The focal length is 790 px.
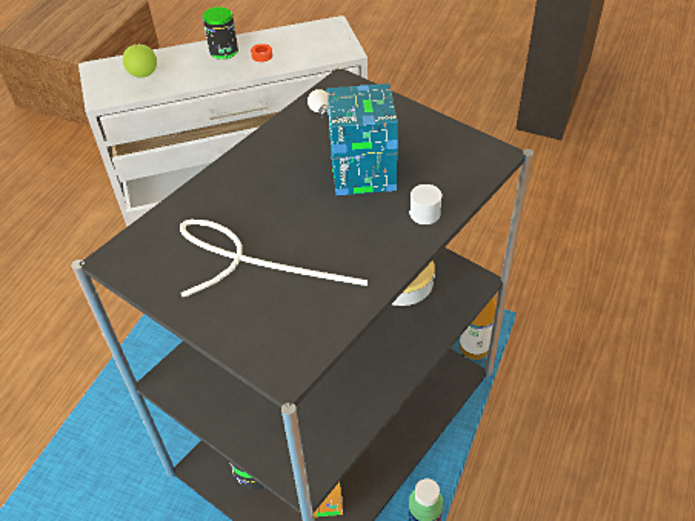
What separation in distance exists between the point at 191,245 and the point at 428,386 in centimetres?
51.9

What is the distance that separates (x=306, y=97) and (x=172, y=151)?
44.77 inches

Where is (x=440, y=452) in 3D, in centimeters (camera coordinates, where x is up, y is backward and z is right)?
(-27.4, -111.6, 13.3)

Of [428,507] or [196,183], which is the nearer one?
[196,183]

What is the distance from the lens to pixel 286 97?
2.04 m

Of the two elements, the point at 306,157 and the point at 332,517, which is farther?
the point at 332,517

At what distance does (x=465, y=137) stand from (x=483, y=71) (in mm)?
2026

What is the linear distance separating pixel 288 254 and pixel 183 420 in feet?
0.86

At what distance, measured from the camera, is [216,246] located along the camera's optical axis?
78.6cm

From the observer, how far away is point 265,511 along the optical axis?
106.1 centimetres

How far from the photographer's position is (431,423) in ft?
3.73

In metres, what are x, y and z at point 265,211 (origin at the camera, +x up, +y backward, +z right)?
(0.051, -0.817, -0.084)

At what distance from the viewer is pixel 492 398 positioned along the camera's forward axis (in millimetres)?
1917

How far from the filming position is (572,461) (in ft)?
5.90

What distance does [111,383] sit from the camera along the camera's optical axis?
1.22m

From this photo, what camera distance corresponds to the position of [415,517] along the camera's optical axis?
3.227 ft

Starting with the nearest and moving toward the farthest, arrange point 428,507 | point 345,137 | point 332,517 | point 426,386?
point 345,137 < point 428,507 < point 332,517 < point 426,386
